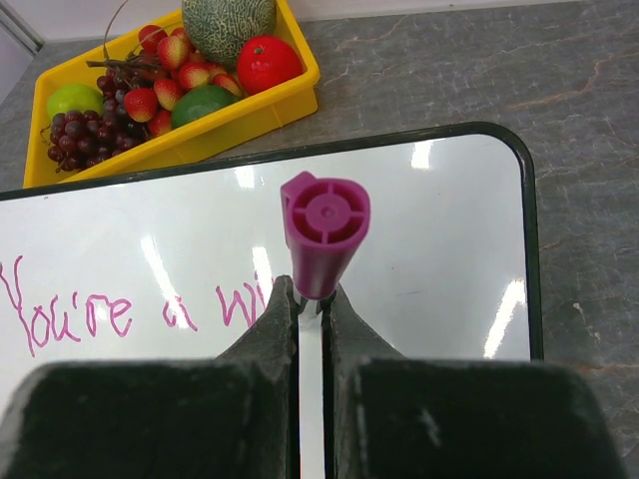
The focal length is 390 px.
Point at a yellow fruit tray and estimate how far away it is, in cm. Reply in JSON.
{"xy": [256, 115], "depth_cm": 44.4}
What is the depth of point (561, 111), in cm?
39.4
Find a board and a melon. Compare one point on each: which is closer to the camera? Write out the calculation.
Board: pixel (154, 264), depth: about 23.1 cm
Melon: pixel (218, 25), depth: about 45.9 cm
Comparison: 23.1 < 45.9
Closer: board
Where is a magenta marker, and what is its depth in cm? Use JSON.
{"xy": [326, 210], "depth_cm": 6.2}
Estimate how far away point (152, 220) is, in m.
0.227
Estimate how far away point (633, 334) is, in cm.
29.4
